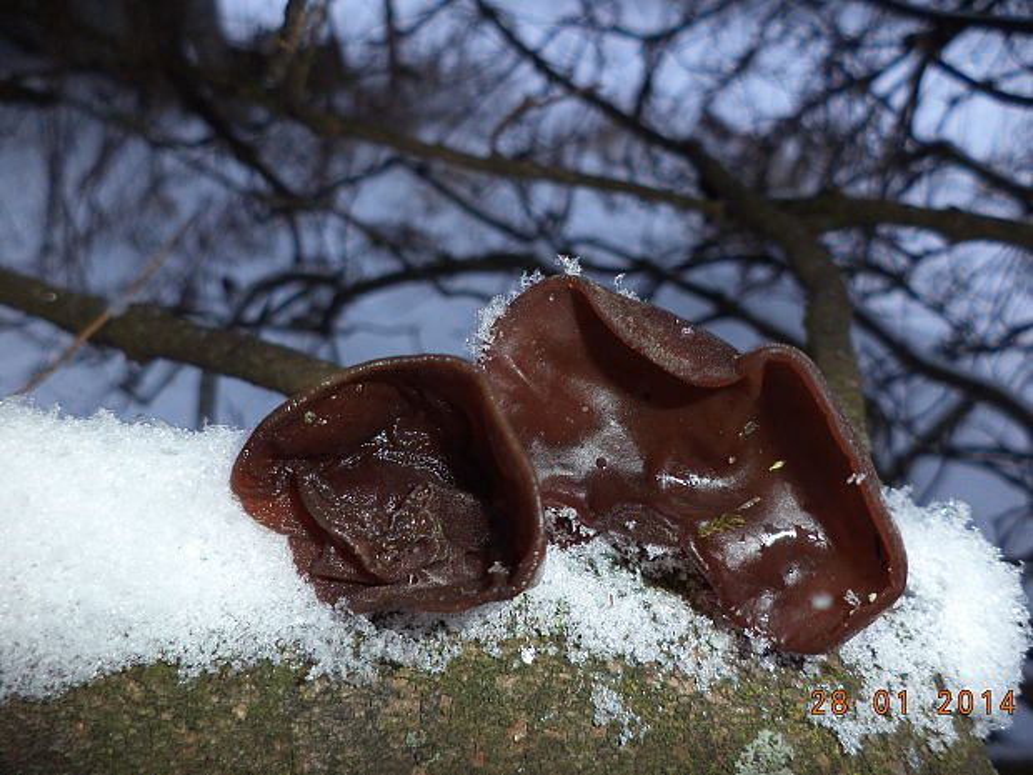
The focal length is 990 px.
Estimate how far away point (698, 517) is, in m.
0.119
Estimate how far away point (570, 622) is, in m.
0.116
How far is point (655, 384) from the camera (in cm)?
11.7
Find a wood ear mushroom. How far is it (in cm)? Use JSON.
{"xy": [702, 457], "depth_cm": 12.0}
